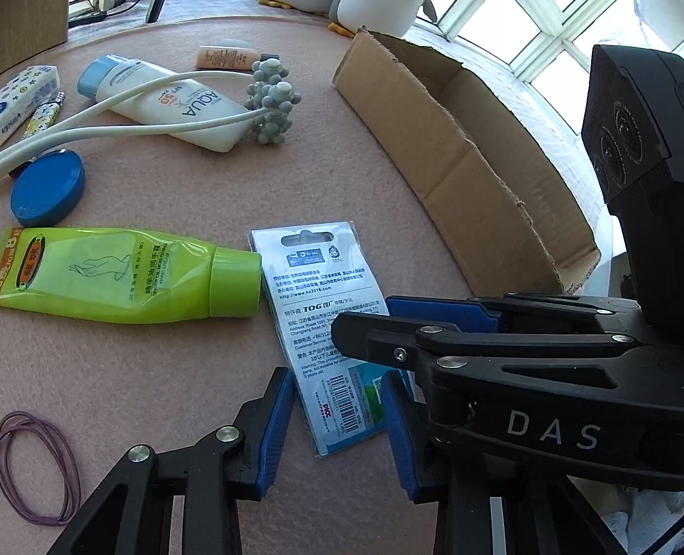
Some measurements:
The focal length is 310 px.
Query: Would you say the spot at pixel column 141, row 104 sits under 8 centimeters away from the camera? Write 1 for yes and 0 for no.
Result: 0
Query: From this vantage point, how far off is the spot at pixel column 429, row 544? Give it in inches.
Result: 4.4
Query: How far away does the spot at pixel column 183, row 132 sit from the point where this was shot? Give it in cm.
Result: 13.2
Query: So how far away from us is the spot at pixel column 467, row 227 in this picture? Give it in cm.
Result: 18.3
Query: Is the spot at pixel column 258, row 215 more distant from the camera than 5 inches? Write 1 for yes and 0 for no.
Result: 1
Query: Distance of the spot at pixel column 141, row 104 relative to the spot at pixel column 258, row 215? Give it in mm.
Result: 108
